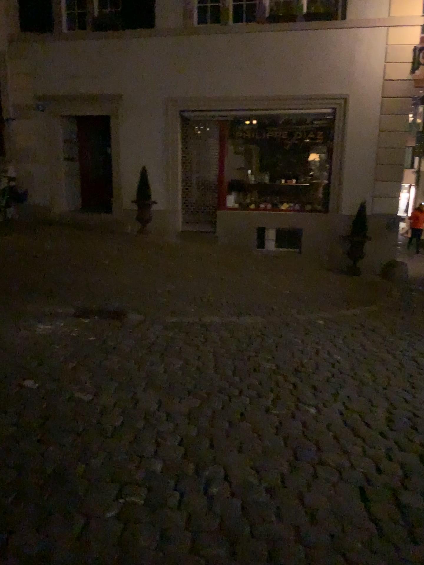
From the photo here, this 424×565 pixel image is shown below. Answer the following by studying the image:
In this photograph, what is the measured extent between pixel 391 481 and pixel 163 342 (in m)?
2.36

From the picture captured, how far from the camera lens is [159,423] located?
276cm

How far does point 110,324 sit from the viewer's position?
15.2ft

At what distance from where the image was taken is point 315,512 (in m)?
2.10

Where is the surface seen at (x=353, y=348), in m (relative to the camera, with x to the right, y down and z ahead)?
(1.39, 0.71, 4.57)

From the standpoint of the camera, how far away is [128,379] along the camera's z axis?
11.1ft

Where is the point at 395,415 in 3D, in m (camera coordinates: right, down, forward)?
(1.25, 0.94, 3.18)

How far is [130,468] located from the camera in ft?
7.50

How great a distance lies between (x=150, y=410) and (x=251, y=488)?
3.00 feet

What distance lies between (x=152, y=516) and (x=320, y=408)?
5.12ft

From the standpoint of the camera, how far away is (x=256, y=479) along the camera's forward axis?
2.30 m

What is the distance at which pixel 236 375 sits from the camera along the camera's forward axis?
11.9ft

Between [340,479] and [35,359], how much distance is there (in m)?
2.37

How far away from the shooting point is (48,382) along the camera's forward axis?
3.21 m

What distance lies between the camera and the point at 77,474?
7.18 feet

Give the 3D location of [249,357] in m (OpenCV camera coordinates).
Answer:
(0.33, 0.71, 4.07)

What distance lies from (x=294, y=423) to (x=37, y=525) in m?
1.60
